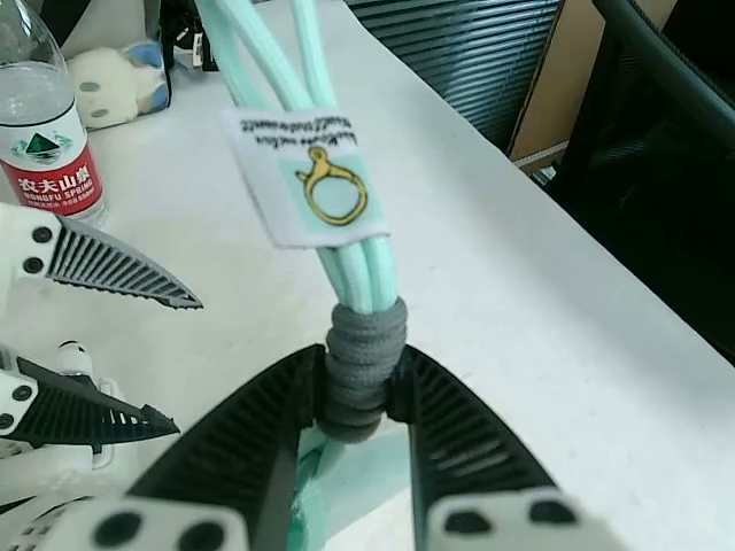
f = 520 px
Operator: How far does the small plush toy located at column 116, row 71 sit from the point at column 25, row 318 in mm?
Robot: 236 millimeters
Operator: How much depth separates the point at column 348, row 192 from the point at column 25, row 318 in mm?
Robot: 281 millimeters
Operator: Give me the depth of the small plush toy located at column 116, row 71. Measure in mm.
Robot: 476 millimeters
